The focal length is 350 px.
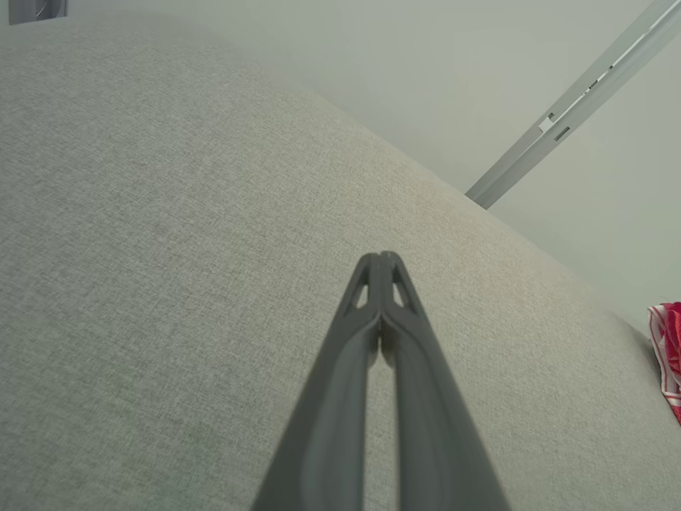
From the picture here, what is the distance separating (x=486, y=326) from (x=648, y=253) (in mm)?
792

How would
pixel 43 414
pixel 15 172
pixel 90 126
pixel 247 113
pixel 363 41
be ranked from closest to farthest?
1. pixel 43 414
2. pixel 15 172
3. pixel 90 126
4. pixel 247 113
5. pixel 363 41

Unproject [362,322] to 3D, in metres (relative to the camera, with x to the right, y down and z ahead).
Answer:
(0.005, 0.015, 0.078)

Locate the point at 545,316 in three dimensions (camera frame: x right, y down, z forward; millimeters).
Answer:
(224, 67, 364)

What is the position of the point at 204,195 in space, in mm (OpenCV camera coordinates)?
(-93, -41, 241)

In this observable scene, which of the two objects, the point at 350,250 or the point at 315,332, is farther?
the point at 350,250

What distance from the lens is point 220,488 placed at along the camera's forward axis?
6.38 inches

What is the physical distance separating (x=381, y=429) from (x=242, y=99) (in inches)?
12.36

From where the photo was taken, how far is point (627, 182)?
0.700 m

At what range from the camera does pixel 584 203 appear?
753 mm

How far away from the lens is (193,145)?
0.266m

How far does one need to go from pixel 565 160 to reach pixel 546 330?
0.536 meters

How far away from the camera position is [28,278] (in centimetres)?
16.7

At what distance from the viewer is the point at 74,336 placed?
0.165 m

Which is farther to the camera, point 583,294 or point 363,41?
point 363,41

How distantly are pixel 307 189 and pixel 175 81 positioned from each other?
156 mm

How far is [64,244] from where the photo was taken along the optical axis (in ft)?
0.600

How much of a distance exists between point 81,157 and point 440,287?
27.7 cm

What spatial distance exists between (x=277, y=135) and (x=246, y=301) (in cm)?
18.5

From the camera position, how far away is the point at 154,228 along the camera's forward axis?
8.28 inches

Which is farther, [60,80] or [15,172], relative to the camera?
[60,80]

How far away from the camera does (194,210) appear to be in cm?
23.0

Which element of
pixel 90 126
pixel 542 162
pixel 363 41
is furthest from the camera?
pixel 542 162
